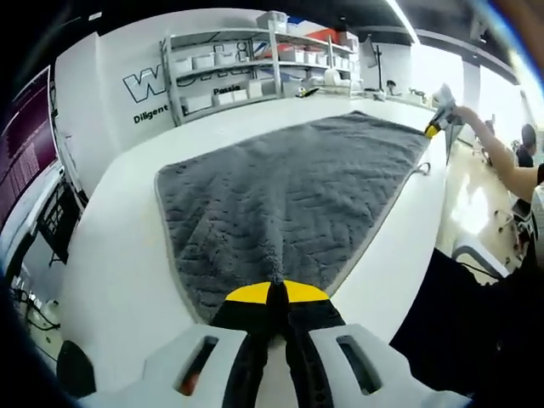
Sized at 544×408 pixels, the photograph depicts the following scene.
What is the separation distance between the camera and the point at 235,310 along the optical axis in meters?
0.075

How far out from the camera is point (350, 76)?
3570mm

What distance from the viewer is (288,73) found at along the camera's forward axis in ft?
9.522

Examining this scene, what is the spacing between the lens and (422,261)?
0.123 metres

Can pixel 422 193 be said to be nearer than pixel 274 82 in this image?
Yes

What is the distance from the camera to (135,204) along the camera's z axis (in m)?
0.256

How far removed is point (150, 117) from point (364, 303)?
279.8 centimetres

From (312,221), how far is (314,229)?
0.012m

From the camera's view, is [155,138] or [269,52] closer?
[155,138]

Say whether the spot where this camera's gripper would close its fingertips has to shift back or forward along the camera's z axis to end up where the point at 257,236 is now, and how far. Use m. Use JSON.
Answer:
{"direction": "forward", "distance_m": 0.040}

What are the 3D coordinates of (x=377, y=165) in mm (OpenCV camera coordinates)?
(169, -65, 260)

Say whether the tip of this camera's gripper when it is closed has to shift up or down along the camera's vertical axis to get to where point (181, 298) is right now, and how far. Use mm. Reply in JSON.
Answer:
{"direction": "down", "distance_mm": 31}

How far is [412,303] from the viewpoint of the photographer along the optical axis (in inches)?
3.80

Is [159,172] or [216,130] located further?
[216,130]

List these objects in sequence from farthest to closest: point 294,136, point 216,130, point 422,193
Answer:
point 216,130 → point 294,136 → point 422,193

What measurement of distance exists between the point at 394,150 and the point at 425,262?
275mm

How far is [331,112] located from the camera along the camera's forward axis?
26.22 inches

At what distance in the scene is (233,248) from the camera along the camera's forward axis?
15.8cm

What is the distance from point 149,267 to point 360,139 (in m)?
0.440

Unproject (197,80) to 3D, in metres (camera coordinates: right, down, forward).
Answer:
(-1.163, -1.842, 2.027)

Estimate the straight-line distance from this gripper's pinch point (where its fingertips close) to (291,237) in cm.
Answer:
4.7

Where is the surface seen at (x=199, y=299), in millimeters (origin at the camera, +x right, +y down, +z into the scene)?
(-62, 77, 122)

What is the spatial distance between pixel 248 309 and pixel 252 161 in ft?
0.857

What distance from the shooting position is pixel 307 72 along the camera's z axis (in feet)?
10.273

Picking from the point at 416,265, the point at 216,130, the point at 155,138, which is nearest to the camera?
the point at 416,265

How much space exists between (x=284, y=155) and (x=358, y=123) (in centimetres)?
31.4

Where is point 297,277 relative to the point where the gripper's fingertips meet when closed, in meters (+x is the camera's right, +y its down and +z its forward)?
(0.019, 0.005, 0.005)
